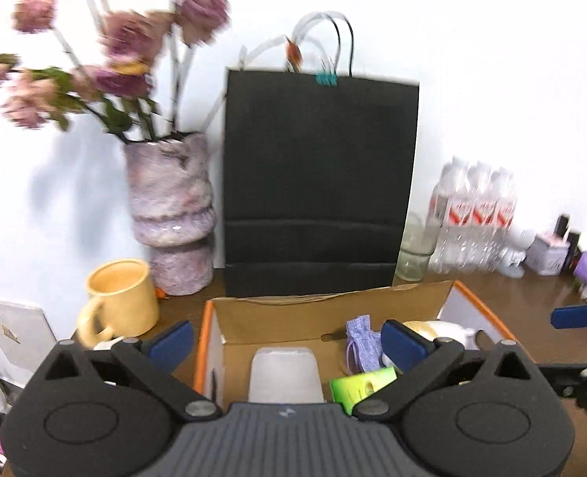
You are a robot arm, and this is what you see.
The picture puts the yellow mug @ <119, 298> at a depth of 0.313 m.
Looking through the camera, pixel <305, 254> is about 0.415 m away.
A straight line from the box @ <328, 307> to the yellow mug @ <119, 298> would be 0.259 m long.
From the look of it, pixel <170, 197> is 0.359 m from the camera.
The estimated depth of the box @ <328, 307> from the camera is 0.345 m.
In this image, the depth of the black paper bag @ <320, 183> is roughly 0.377 m.
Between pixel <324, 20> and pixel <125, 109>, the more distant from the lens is pixel <324, 20>.
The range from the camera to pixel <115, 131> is 0.312 m.
